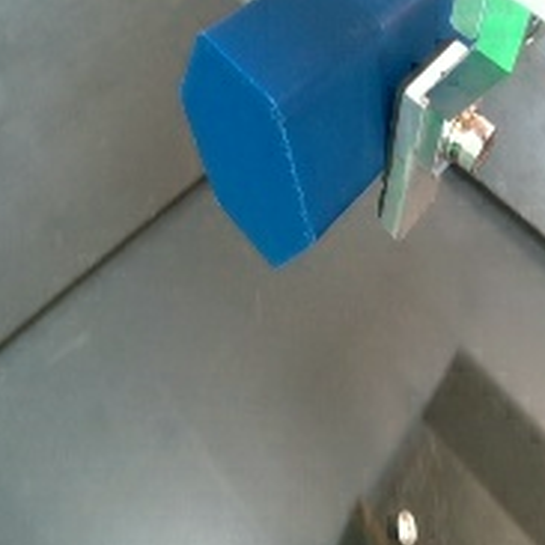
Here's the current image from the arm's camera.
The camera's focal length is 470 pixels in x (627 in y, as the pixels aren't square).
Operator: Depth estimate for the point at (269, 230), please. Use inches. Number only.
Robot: 5.0
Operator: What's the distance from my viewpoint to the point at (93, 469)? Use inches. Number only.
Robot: 11.0
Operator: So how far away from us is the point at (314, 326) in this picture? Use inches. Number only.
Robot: 12.4
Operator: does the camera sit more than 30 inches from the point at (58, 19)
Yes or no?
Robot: no
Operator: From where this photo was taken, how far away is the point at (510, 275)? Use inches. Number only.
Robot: 12.9
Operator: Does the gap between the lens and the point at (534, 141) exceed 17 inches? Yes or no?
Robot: no
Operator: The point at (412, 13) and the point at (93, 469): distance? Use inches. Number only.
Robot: 9.9
